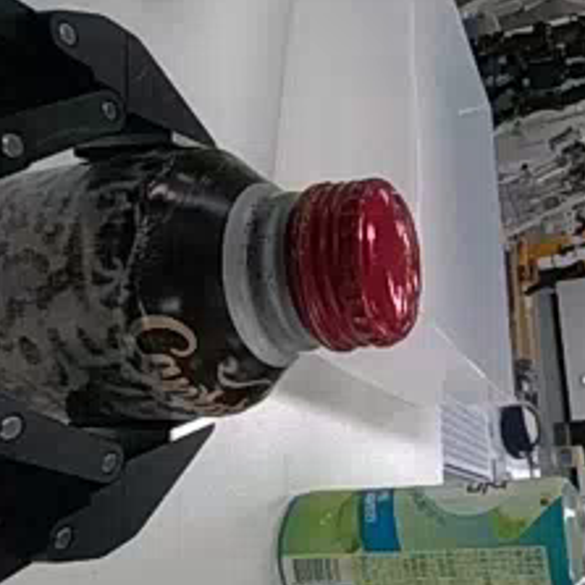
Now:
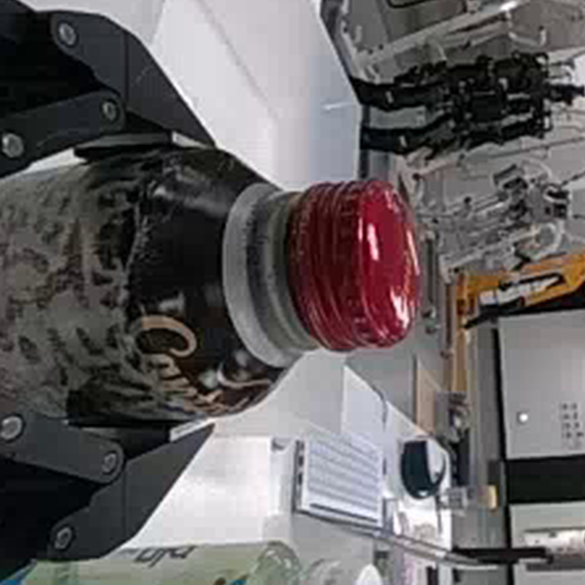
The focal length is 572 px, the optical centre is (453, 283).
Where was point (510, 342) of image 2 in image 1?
[569, 306]
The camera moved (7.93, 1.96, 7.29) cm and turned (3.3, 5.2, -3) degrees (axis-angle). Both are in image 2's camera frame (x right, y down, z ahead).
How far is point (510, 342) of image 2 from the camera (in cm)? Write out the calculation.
In image 1: (569, 306)
Lens distortion: small
Without the rotation = (569, 306) rotated by (-3.3, -5.2, 3) degrees = (514, 343)
Disparity in x = 514 - 510 = 4 px, too small to triangulate
Depth ~ 766.3 cm
